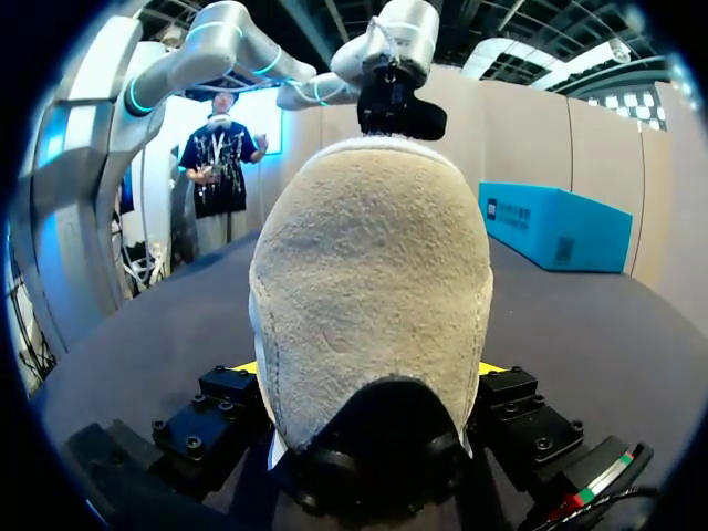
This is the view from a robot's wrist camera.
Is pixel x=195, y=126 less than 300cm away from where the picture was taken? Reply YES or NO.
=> YES
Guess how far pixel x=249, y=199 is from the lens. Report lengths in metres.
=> roughly 1.776m
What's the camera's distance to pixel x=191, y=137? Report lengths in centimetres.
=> roughly 94.3cm
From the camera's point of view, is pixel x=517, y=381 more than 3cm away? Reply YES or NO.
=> YES
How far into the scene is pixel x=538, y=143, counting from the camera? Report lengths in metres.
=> roughly 1.265m
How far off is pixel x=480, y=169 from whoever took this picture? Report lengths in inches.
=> roughly 60.7in
